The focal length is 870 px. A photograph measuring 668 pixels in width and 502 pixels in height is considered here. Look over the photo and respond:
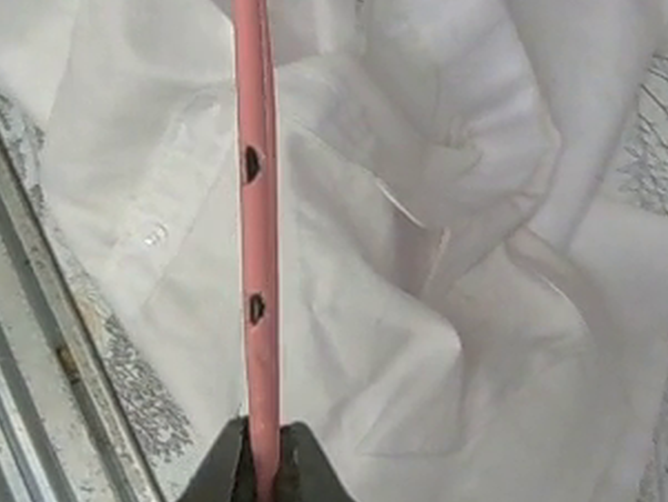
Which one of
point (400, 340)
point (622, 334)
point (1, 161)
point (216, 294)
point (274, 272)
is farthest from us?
point (1, 161)

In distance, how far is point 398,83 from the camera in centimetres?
36.1

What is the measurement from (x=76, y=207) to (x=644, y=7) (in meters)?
0.27

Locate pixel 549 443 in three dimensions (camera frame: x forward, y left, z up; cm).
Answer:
(33.5, -8.2, -7.4)

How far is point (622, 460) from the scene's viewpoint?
391mm

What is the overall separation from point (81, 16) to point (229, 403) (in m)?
0.17

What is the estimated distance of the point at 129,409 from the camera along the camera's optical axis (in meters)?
0.43

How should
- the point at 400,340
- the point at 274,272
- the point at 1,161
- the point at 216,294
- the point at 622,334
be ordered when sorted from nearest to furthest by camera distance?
the point at 274,272 < the point at 400,340 < the point at 216,294 < the point at 622,334 < the point at 1,161

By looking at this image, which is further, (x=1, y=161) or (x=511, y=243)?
(x=1, y=161)

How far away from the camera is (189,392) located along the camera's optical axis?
1.182 feet

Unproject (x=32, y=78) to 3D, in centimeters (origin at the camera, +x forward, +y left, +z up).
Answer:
(40.8, 14.3, 8.1)

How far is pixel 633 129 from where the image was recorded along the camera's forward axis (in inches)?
16.72

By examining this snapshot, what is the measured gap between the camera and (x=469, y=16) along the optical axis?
0.35m

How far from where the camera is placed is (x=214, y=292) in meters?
0.37

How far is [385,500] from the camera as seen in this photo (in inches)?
12.61

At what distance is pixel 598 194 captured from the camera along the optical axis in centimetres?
41.7

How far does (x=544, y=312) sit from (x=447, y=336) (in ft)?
0.18

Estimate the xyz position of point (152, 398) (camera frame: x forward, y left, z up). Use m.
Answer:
(0.431, 0.092, -0.075)

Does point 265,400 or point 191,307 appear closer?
point 265,400

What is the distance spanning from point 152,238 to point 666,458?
0.25m

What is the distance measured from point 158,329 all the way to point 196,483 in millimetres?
277

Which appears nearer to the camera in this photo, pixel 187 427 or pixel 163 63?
pixel 163 63

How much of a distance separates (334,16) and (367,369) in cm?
14.0
